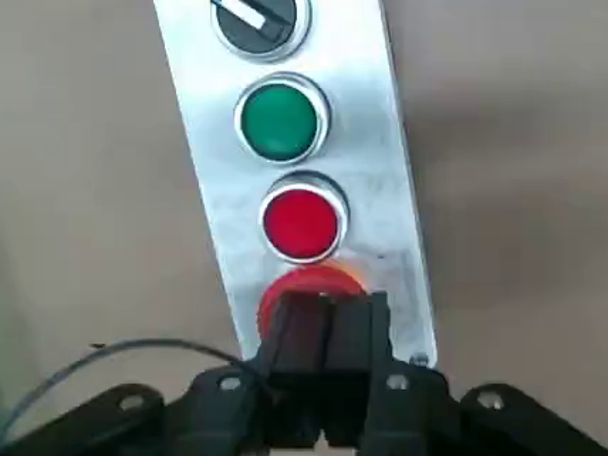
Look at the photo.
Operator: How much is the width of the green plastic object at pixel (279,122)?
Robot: approx. 2.4 cm
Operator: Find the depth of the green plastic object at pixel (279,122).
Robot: approx. 16.8 cm
